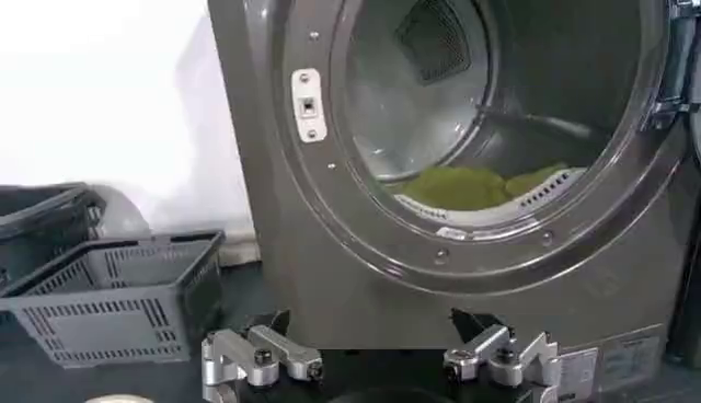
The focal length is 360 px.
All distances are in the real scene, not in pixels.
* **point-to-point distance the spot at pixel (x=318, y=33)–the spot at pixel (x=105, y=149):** 76 mm.
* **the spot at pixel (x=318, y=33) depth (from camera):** 31 mm.
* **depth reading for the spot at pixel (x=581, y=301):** 43 mm.
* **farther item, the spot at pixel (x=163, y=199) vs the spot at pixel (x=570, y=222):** The spot at pixel (x=163, y=199).
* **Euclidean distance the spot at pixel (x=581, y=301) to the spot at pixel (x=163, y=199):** 88 mm.
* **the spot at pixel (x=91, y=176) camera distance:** 85 mm.
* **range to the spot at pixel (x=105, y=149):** 84 mm.
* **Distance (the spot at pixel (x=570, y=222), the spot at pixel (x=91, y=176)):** 98 mm.
